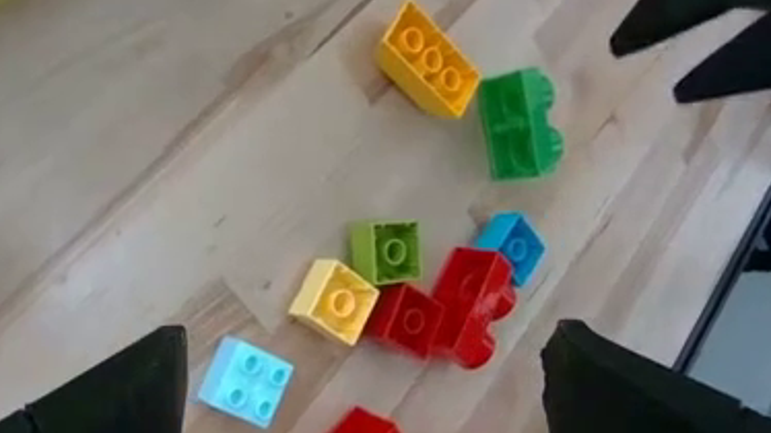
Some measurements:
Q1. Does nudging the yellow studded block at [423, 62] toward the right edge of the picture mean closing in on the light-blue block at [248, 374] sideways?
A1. no

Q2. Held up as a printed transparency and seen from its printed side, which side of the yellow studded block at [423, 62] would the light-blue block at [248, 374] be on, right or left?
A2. left

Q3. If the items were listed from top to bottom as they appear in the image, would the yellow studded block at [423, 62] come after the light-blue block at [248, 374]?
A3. no

